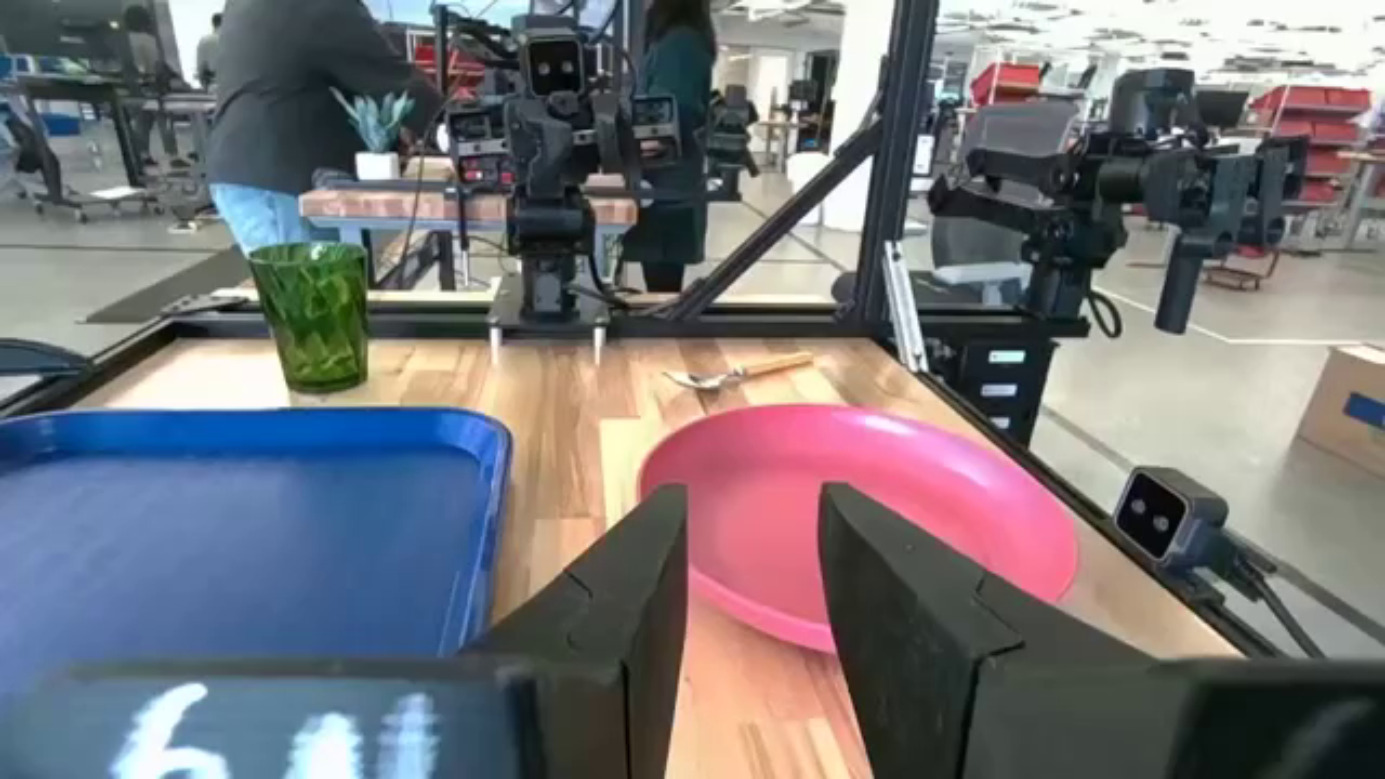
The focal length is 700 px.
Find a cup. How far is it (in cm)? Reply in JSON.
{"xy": [310, 273], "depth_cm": 56.5}
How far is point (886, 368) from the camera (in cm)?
72.4
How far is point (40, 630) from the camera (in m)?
0.32
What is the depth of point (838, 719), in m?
0.30
